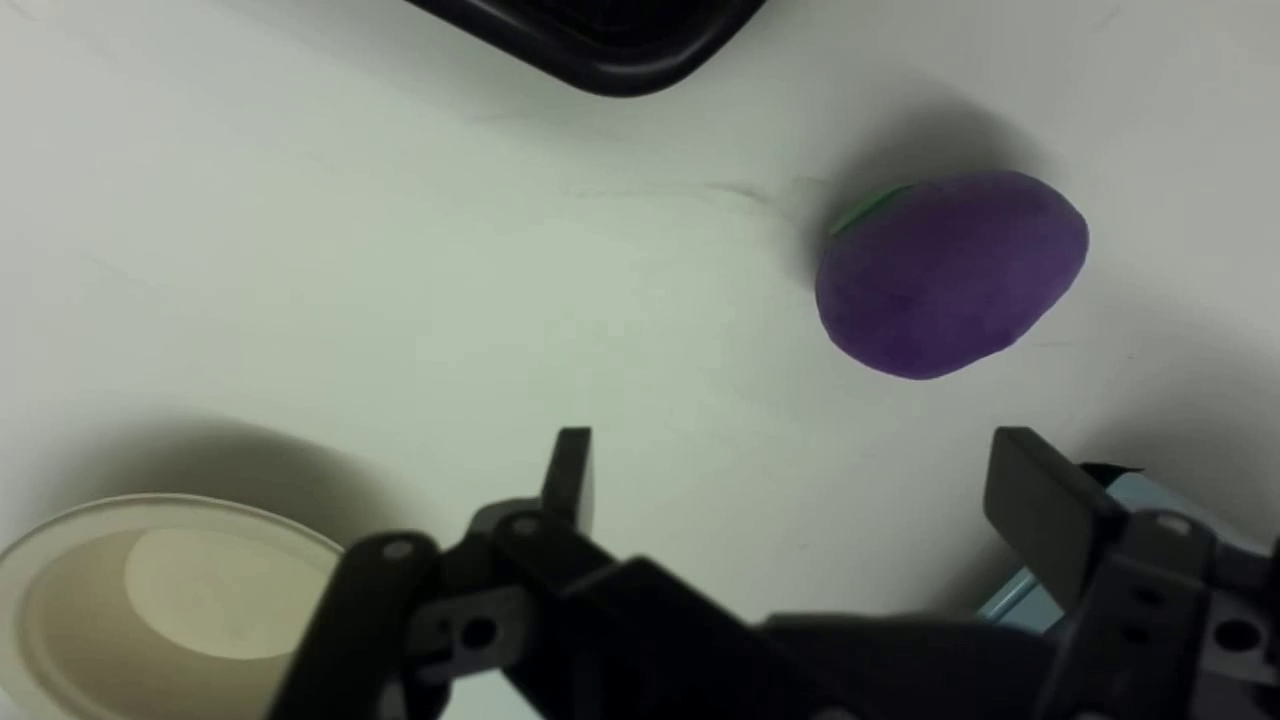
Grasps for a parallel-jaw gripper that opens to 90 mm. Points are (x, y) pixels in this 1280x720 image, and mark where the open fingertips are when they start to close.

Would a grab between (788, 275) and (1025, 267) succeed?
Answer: No

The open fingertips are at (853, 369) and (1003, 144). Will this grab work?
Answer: Yes

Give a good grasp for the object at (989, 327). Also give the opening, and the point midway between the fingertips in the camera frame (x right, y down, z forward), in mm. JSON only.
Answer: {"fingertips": [[872, 375], [1040, 161]], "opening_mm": 90, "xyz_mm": [108, -31, 258]}

